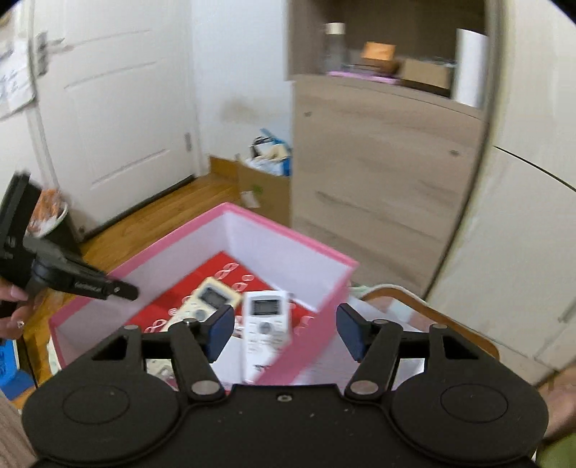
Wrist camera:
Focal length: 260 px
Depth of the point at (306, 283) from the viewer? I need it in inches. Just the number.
13.2

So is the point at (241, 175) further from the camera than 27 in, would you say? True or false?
true

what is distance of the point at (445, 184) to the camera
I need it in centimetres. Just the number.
46.0

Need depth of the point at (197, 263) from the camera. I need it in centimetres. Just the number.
36.7

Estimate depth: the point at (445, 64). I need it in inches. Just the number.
17.4

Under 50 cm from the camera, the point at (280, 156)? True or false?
false

